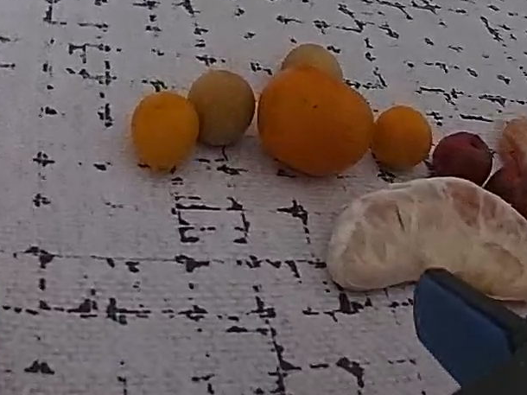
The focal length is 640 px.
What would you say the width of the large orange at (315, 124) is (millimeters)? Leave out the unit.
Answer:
43
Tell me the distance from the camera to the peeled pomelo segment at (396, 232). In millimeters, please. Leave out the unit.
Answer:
203
